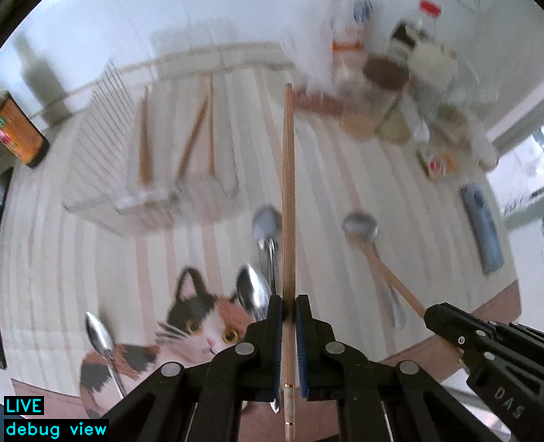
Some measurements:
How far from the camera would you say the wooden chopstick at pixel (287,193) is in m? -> 0.128 m from the camera.
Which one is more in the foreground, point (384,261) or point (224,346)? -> Point (224,346) is the nearer one.
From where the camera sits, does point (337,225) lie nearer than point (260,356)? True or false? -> False
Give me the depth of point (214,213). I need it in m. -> I'd say 0.237 m.
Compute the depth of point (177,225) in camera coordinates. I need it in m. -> Its depth is about 0.248 m.
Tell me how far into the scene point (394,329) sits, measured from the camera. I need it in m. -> Its depth is about 0.228 m.
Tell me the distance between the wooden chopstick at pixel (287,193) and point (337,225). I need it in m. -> roughly 0.152 m
